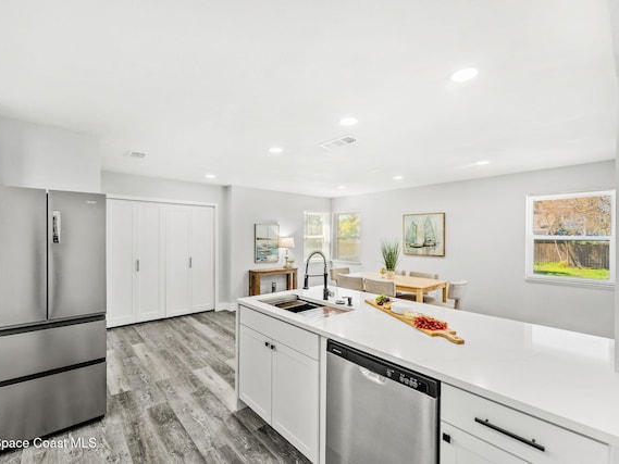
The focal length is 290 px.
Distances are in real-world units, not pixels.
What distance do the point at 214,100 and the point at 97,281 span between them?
1726 mm

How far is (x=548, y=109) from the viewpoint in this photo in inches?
94.9

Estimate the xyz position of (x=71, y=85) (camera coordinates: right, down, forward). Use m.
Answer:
(-1.61, -0.99, 1.91)

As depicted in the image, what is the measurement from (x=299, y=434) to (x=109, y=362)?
269 cm

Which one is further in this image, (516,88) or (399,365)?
(516,88)

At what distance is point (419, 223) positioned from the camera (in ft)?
19.6

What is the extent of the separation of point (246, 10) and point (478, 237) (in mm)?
5145

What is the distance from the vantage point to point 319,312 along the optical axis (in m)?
2.35

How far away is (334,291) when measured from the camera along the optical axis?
2.92m

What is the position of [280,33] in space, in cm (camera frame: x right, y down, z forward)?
(-15, -99, 146)

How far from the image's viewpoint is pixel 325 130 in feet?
9.30

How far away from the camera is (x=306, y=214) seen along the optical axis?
23.6ft

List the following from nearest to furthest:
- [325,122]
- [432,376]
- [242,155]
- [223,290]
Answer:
[432,376]
[325,122]
[242,155]
[223,290]

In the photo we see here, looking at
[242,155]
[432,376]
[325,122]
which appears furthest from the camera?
[242,155]

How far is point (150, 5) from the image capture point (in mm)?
1260

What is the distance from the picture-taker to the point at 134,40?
148 centimetres

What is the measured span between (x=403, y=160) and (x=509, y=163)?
5.05 ft

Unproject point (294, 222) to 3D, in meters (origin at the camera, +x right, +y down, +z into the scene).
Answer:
(-0.37, -0.23, 6.87)

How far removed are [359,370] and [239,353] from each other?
1.27 m

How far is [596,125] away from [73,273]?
464cm

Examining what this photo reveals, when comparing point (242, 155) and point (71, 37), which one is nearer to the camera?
point (71, 37)

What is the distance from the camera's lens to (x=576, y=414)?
99 centimetres

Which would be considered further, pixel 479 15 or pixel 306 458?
pixel 306 458
